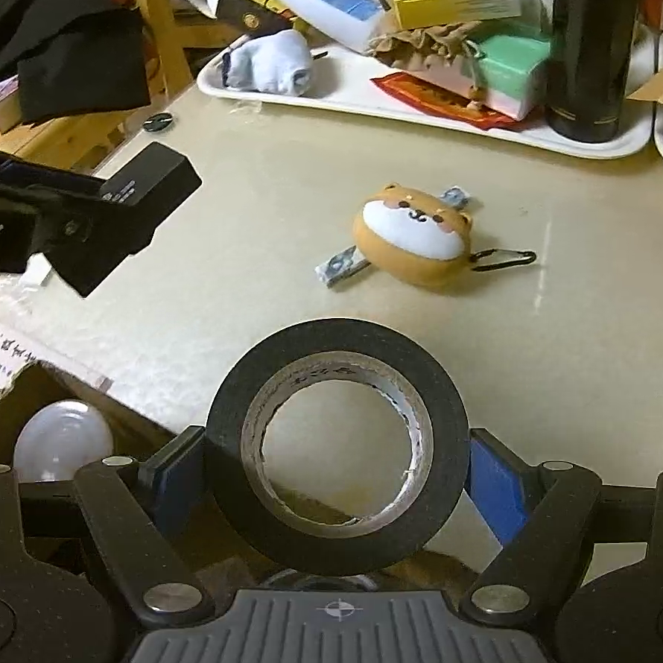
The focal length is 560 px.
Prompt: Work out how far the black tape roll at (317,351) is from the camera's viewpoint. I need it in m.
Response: The camera is 0.145 m from the black tape roll at (317,351).

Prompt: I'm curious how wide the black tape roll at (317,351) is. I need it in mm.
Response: Maybe 64 mm.

